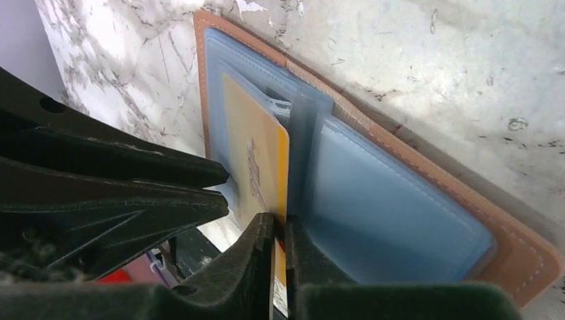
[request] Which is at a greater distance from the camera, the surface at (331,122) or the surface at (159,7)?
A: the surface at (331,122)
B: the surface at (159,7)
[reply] B
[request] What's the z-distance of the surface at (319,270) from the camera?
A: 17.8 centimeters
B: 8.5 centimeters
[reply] B
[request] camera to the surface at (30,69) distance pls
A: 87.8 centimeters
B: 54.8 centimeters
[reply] B
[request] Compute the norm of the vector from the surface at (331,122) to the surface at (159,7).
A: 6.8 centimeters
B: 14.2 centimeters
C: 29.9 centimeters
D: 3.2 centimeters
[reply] B
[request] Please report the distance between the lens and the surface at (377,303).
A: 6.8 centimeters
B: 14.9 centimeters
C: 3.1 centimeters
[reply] C
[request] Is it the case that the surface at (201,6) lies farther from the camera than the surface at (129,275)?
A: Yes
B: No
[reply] B
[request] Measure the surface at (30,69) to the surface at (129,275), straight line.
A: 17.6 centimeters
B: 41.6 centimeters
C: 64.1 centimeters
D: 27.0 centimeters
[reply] B
